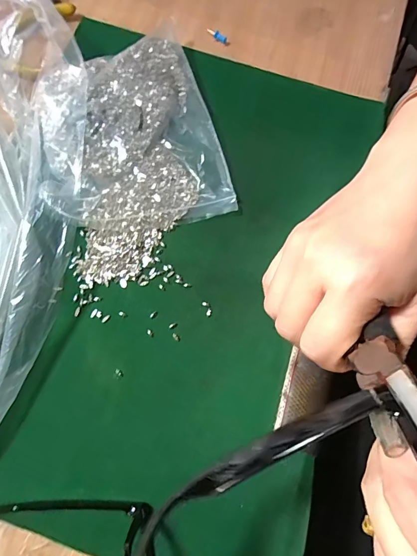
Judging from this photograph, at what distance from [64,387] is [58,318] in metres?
0.052

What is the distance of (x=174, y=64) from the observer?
351mm

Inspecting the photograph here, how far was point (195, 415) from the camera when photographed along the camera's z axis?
27.2 centimetres

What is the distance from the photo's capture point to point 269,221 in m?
0.312

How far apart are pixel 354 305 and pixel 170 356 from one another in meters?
0.162

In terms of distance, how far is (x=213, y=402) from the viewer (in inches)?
10.84

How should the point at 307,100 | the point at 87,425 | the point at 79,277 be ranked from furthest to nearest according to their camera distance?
the point at 307,100
the point at 79,277
the point at 87,425

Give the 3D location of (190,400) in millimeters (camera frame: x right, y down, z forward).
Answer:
(-13, 91, 275)

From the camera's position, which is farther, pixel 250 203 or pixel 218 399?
pixel 250 203

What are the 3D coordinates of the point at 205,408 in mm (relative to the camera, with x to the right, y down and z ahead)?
(-2, 96, 274)

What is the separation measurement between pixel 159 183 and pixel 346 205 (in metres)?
0.179

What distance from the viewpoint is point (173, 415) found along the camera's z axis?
10.68 inches

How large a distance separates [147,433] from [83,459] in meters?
0.047

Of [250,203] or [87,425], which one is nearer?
[87,425]

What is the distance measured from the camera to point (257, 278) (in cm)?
29.6

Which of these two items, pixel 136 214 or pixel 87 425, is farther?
pixel 136 214

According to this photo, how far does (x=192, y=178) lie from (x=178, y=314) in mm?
118

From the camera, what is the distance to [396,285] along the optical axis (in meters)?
0.156

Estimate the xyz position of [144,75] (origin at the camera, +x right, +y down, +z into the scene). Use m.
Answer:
(-0.057, -0.180, 0.330)

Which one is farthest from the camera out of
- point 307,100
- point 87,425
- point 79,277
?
point 307,100

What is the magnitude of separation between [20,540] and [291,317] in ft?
0.773

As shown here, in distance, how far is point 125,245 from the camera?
0.300m

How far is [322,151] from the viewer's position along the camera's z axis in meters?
0.333
